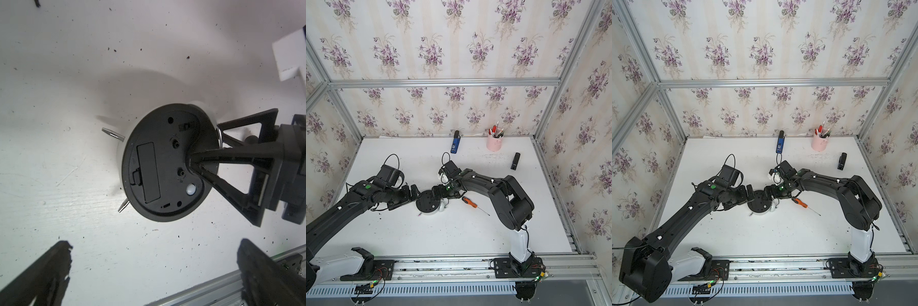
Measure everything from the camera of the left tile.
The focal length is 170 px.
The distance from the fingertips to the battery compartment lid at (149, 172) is 3.1in.
